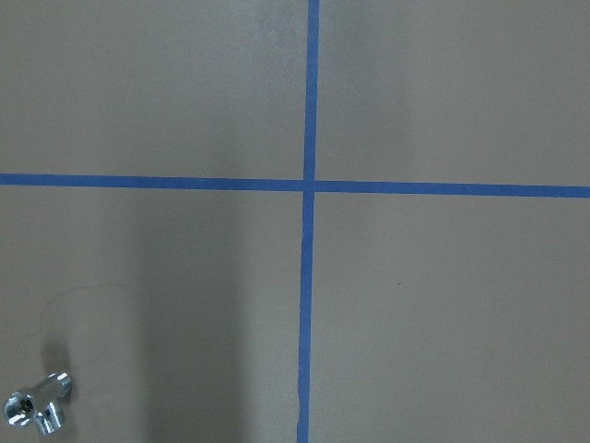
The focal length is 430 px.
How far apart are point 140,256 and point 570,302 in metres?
0.381

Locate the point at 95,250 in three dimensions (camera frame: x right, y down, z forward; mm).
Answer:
(-175, 27, 372)

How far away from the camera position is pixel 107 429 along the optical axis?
369 mm

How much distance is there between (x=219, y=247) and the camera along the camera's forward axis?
0.373m

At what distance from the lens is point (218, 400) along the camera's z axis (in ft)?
1.214

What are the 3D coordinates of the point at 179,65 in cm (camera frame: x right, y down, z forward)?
(-10.3, -13.6, 37.7)

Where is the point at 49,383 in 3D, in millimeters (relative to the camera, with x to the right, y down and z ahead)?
(-200, 133, 345)

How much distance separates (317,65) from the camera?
0.377 meters

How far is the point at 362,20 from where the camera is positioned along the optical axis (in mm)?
378

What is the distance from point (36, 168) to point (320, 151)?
0.250m

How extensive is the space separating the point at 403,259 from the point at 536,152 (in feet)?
0.501

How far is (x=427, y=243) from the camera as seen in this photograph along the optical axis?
1.230 ft

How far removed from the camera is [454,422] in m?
0.371

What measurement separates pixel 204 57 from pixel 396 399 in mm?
345

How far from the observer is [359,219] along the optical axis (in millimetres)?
375

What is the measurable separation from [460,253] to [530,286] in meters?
0.069

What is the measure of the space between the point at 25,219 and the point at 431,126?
367 millimetres

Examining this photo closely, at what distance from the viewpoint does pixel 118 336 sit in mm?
371
